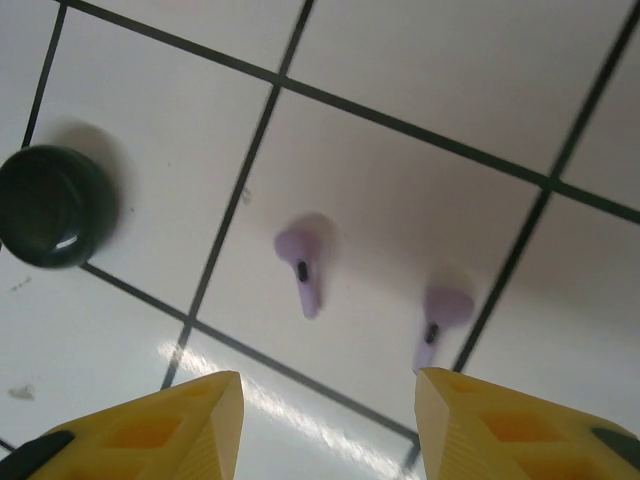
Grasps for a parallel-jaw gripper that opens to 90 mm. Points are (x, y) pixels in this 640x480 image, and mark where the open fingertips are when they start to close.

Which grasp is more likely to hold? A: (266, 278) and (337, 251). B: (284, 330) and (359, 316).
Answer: A

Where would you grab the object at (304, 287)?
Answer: [[267, 285], [343, 263]]

